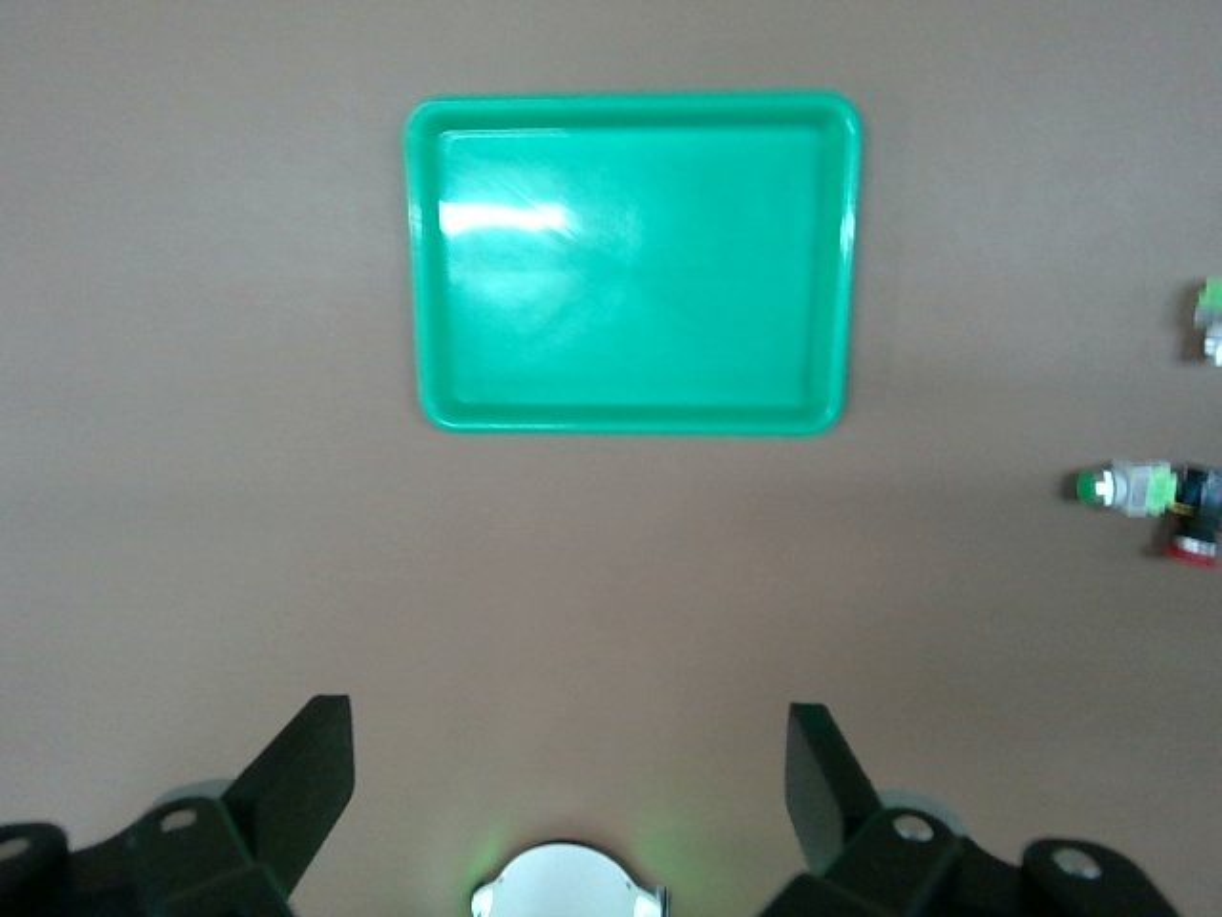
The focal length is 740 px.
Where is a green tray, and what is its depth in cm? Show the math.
Position in the image: (634, 258)
Edge pixels: (413, 263), (850, 263)
Apparent span = 850 - 413 = 437 px
Real span ≈ 33.4 cm
Depth = focal length × real span / apparent span = 740 × 33.4 / 437 = 56.6 cm
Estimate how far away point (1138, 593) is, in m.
0.632
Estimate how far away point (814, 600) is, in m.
0.648
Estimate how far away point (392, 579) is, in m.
0.662
